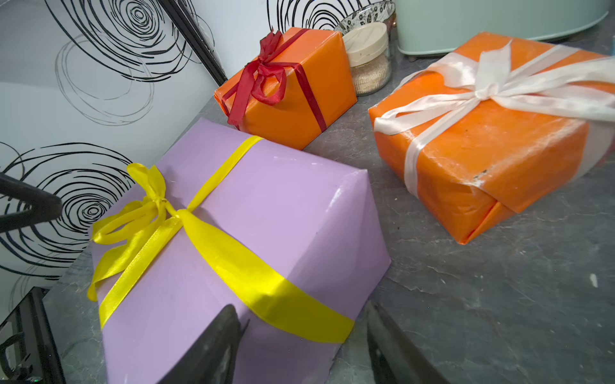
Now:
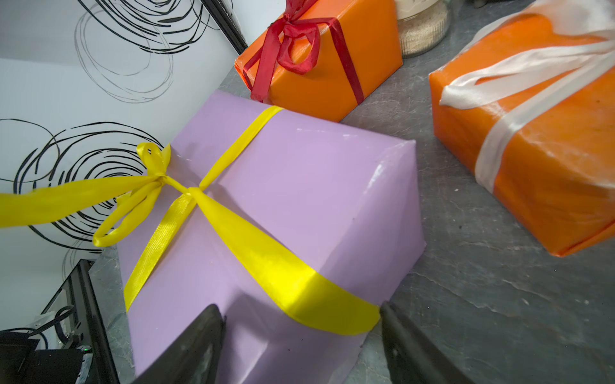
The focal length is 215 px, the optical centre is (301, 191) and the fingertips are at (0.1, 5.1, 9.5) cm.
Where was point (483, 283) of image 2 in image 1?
[414, 270]
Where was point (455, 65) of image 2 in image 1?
[384, 103]
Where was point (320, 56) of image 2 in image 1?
[286, 91]
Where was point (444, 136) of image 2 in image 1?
[385, 157]
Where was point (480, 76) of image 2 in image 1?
[399, 111]
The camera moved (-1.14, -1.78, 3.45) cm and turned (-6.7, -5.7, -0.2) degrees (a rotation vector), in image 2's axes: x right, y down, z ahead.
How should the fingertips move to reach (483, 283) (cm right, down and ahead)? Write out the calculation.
Same point in image 1: (414, 270)
Lens distortion: small
Without the rotation = (414, 270) rotated by (6.7, 5.7, 0.2) degrees = (438, 247)
Parallax in x = 438 − 483 = -45 px
Pixels from centre = 438 − 301 = 137 px
Depth = (focal length × move right − pixels from centre × move ahead) ÷ parallax = (215 × (-1.14) − 137 × 3.45) ÷ (-45) = (-245.1 − 472.65) ÷ (-45) = -717.75 ÷ (-45) = 15.9 cm
Right of the camera ≈ 13.5 cm
Down from the camera ≈ 6.4 cm
From the fingertips = (right, down, depth) − fingertips = (13.5, 6.4, 15.9) − (0.1, 5.1, 9.5) = (13.4, 1.3, 6.4) cm
Would closing now pinch that exact spot? no
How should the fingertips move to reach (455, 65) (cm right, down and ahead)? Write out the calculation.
Same point in image 1: (384, 103)
Lens distortion: small
Without the rotation = (384, 103) rotated by (6.7, 5.7, 0.2) degrees = (416, 67)
Parallax in x = 416 − 455 = -39 px
Pixels from centre = 416 − 301 = 115 px
Depth = (focal length × move right − pixels from centre × move ahead) ÷ parallax = (215 × (-1.14) − 115 × 3.45) ÷ (-39) = (-245.1 − 396.75) ÷ (-39) = -641.85 ÷ (-39) = 16.5 cm
Right of the camera ≈ 11.9 cm
Down from the camera ≈ -9.1 cm
From the fingertips = (right, down, depth) − fingertips = (11.9, -9.1, 16.5) − (0.1, 5.1, 9.5) = (11.8, -14.2, 7.0) cm
Would closing now pinch that exact spot? no
